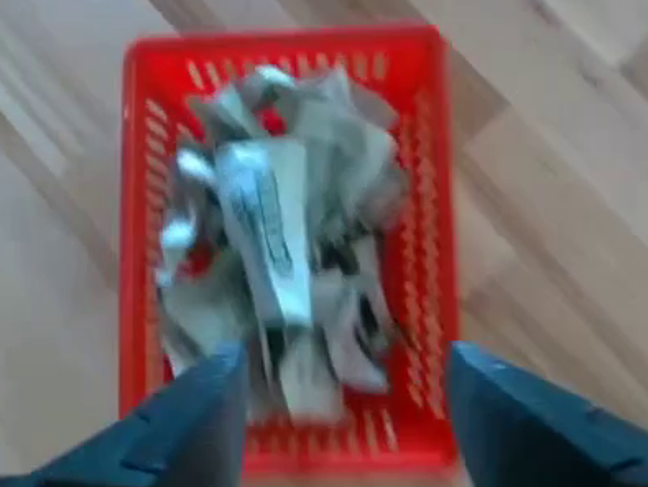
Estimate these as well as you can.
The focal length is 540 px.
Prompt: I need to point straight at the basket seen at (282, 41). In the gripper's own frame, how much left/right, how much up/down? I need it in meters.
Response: Left by 0.018 m, up by 0.065 m.

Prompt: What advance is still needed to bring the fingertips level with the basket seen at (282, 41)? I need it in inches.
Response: 4.4 in.

